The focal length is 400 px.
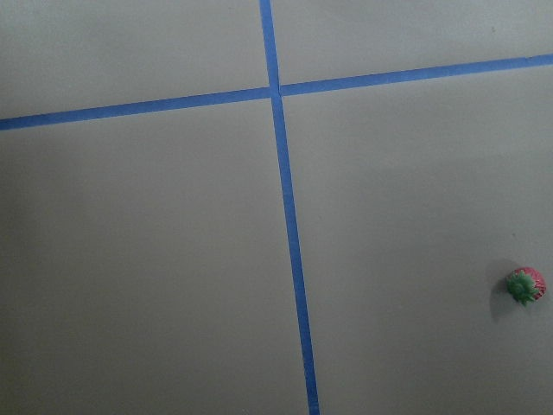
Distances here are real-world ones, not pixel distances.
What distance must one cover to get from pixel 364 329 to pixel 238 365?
0.124 metres

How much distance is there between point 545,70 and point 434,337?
0.270 m

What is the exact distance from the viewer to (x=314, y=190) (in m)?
0.373

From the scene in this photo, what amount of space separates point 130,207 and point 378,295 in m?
0.245

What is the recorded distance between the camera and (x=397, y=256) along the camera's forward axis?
1.237ft

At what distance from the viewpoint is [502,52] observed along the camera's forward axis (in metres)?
0.370

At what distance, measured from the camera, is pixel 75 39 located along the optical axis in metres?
0.363

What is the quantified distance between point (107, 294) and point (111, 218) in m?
0.071

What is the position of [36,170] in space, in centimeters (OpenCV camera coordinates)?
(-22.0, -3.6, 36.8)

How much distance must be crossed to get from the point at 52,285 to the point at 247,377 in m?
0.201

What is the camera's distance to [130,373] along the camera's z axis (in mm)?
378

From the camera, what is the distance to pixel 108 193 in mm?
370

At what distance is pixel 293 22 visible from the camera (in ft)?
1.199

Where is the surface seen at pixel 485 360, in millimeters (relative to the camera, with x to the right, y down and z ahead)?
(199, 144, 383)

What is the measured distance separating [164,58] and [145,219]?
14.8cm

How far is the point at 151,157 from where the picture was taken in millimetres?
369

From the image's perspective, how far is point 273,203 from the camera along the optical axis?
1.222ft

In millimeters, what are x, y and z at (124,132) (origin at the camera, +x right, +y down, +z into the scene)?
(-139, -70, 367)
